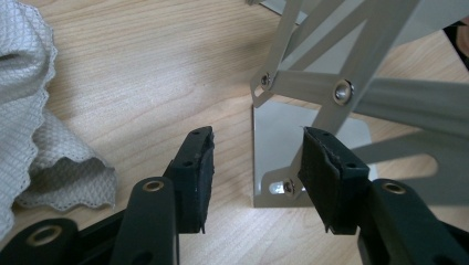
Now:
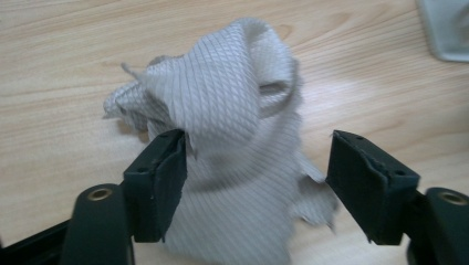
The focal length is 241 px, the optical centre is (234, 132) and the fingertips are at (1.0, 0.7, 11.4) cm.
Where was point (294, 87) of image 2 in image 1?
[48, 59]
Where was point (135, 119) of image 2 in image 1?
out of view
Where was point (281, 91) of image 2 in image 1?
[30, 63]
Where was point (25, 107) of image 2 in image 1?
out of view
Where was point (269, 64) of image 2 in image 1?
[2, 30]
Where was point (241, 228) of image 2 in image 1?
out of view
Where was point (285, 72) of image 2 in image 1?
[28, 40]
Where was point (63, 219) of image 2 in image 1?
out of view
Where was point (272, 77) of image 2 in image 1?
[6, 47]
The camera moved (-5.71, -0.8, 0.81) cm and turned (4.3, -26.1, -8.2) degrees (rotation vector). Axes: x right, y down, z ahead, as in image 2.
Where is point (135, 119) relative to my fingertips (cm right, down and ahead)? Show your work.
In image 1: out of view, so can't triangulate
Depth: about 13.7 cm
Right of the camera = (x - centre x) * depth / focal length = (135 - 234) * 13.7 / 241 = -5.6 cm
Down from the camera = (y - centre y) * depth / focal length = (119 - 132) * 13.7 / 241 = -0.7 cm
Offset = (right, down, depth) - fingertips = (-5.6, -0.7, 13.7) - (1.0, 0.7, 11.4) = (-6.6, -1.4, 2.3) cm
Between the fingers? no
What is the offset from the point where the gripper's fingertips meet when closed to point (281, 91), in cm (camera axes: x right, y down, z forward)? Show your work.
In image 1: (30, 63)
Lens distortion: small
Corrected for the turn = (30, 63) rotated by (-4.3, 26.1, 8.2) degrees = (182, 79)
Parallax in x = 182 - 281 = -99 px
Pixels from centre = 182 - 234 = -52 px
Depth = (focal length * move right - pixels from centre * move ahead) / parallax = (241 * (-5.71) - (-52) * 0.81) / (-99) = (-1376.11 - (-42.12)) / (-99) = -1333.99 / (-99) = 13.5 cm
Right of the camera = (x - centre x) * depth / focal length = (281 - 234) * 13.5 / 241 = 2.6 cm
Down from the camera = (y - centre y) * depth / focal length = (91 - 132) * 13.5 / 241 = -2.3 cm
Offset = (right, down, depth) - fingertips = (2.6, -2.3, 13.5) - (1.0, 0.7, 11.4) = (1.6, -3.0, 2.1) cm
Between the fingers? no
